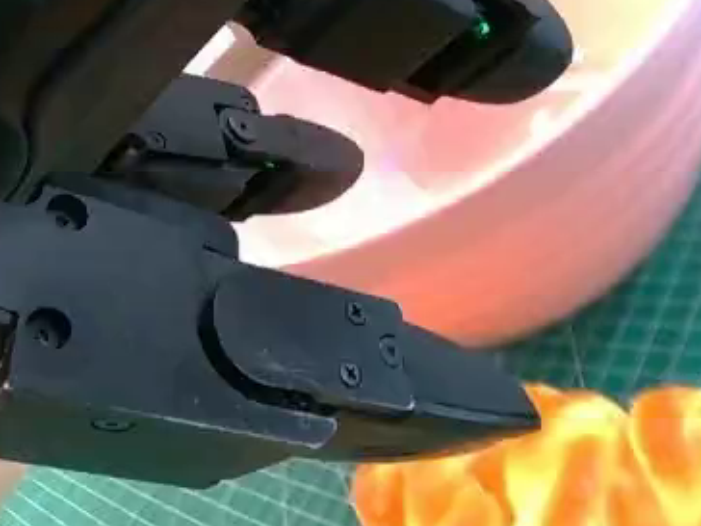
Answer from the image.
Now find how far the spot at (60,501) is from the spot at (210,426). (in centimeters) About 32.2 cm apart.
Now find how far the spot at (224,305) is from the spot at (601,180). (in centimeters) About 14.6 cm apart.
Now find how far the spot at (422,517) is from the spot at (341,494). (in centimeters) About 7.9 cm apart.
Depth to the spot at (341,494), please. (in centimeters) 26.8 cm from the camera.
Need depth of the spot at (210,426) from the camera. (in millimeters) Looks like 76 mm.
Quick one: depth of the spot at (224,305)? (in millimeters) Roughly 81 mm.
